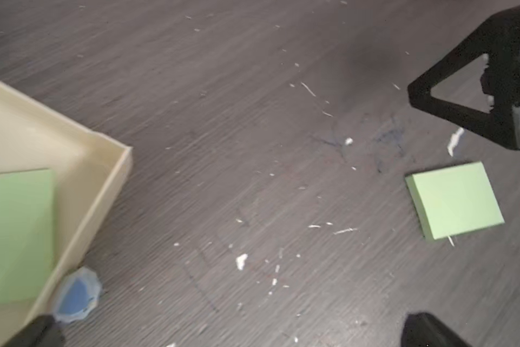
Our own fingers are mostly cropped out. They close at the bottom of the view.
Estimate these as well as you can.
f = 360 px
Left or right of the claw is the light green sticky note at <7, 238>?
left
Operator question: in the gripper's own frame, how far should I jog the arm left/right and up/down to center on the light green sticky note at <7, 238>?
5.7 inches left / 3.1 inches down
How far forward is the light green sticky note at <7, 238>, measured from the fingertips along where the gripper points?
roughly 4.7 inches
